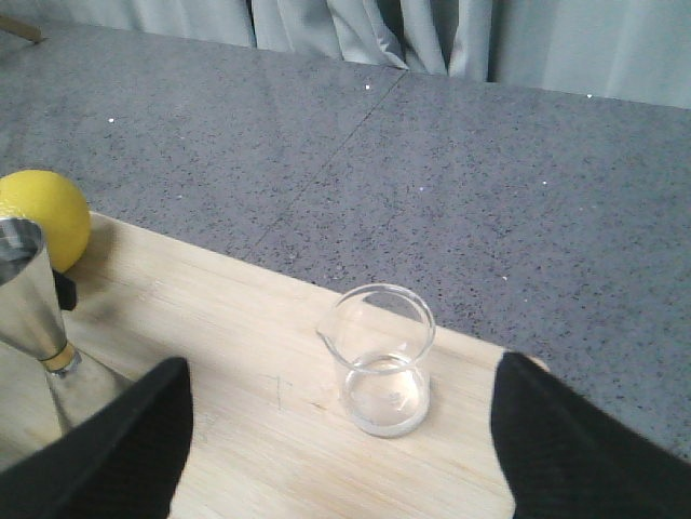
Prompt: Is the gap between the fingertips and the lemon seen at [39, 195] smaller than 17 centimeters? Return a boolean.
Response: false

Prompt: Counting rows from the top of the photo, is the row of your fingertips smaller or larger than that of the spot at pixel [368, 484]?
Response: smaller

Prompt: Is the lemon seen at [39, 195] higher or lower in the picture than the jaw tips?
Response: higher

